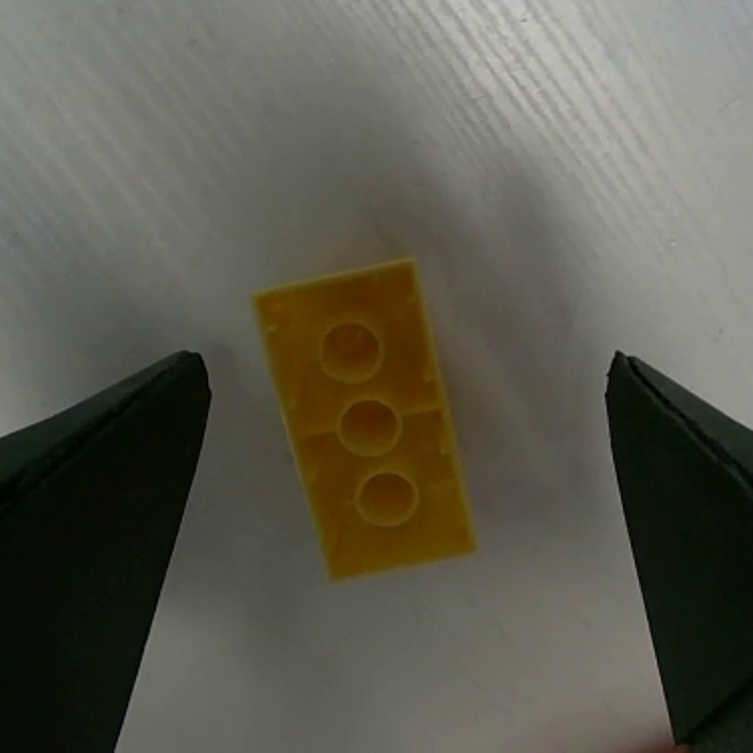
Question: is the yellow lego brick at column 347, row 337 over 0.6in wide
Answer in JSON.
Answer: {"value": true}

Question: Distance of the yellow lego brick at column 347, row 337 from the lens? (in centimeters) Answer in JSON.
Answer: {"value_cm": 14.9}

